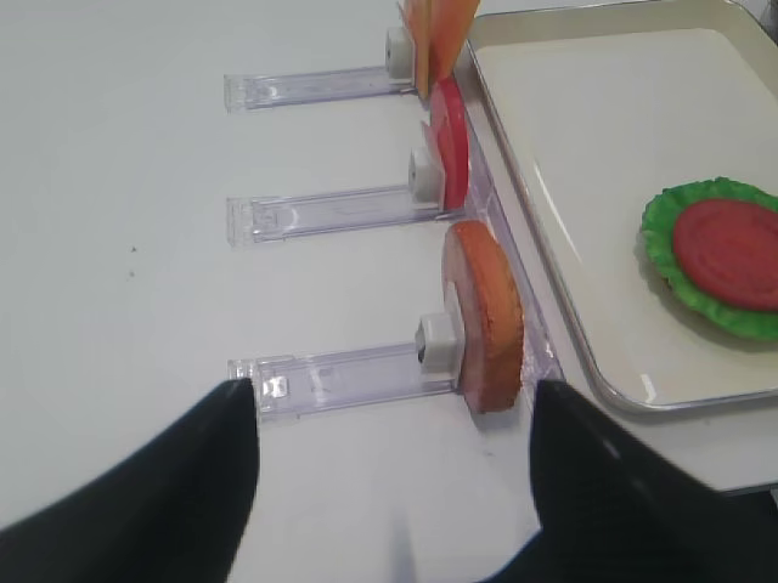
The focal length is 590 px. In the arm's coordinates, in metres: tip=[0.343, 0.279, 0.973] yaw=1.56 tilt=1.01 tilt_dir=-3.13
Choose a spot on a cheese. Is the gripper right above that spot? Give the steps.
Cheese: at (422, 37)
Spot straight below the gripper: (406, 576)
Error right in the image ≈ 0.020 m
Error up in the image ≈ 0.343 m
Image right, in the arm's axes = (cos(yaw), sin(yaw)) = (cos(1.56), sin(1.56)) = (0.011, 1.000)
Image up, in the arm's axes = (-sin(yaw), cos(yaw)) = (-1.000, 0.011)
Move = error right × image right + error up × image up = 0.020 × (0.011, 1.000) + 0.343 × (-1.000, 0.011) = (-0.343, 0.024) m
New position = tip + move = (0.343, 0.279) + (-0.343, 0.024) = (0.000, 0.303) m
Distance to move = √((-0.343)² + 0.024²) = 0.344 m
Lined up (within 0.02 m)? 0.344 ≥ 0.02, so no
